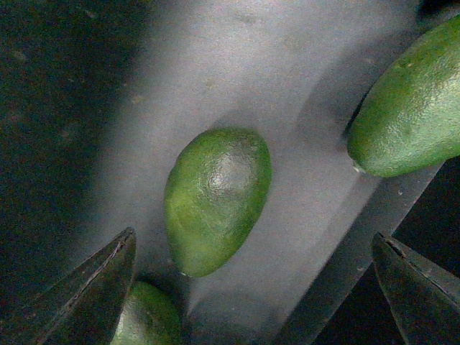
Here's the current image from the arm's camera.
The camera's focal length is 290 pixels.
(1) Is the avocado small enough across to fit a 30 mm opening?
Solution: No.
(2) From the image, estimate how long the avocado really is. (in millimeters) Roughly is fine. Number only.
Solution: 89
